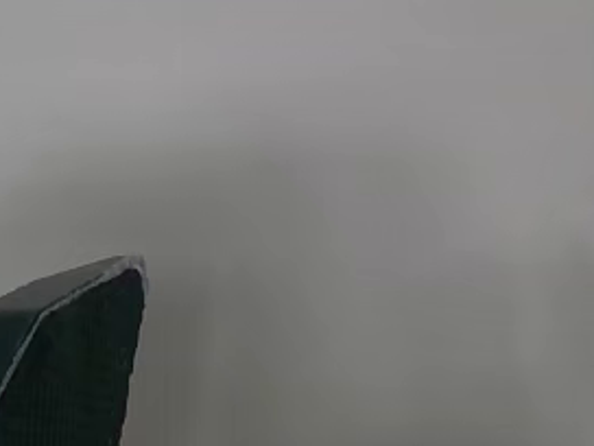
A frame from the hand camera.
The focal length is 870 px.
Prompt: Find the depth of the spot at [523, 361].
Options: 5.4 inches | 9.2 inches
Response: 5.4 inches

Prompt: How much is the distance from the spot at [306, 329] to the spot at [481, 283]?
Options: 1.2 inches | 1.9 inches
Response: 1.2 inches

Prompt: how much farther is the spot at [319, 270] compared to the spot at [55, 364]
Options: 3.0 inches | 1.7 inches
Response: 3.0 inches

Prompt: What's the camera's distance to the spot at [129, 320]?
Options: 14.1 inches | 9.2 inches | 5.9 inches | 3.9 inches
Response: 3.9 inches

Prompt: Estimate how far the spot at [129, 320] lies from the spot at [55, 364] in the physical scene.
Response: 0.8 inches

